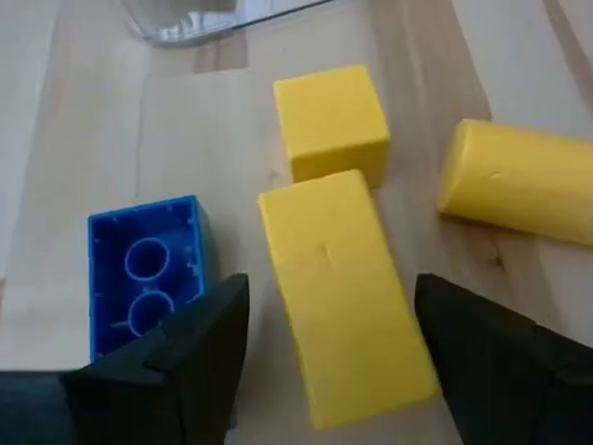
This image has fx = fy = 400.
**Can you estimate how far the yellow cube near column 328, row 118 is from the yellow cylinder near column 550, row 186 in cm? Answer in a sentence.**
The real-world distance between the yellow cylinder near column 550, row 186 and the yellow cube near column 328, row 118 is approximately 6.6cm.

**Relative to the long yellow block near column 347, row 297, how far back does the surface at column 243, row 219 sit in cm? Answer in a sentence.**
Along the optical axis, the surface at column 243, row 219 is offset behind the long yellow block near column 347, row 297 by 4.2cm.

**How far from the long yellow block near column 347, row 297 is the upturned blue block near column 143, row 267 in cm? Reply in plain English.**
Straight-line distance, the upturned blue block near column 143, row 267 to the long yellow block near column 347, row 297: 6.2cm.

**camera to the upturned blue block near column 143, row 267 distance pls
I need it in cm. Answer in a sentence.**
Relative to the camera, the upturned blue block near column 143, row 267 sits at a depth of 11.8cm.

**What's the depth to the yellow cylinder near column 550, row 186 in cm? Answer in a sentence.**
The depth at the yellow cylinder near column 550, row 186 is 11.2cm.

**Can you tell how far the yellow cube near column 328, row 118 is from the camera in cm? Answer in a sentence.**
Along the camera's viewing axis, the yellow cube near column 328, row 118 is 11.9cm out.

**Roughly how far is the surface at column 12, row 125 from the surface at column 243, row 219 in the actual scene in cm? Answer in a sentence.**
The vector from the surface at column 12, row 125 to the surface at column 243, row 219 has a length of 10.4cm.

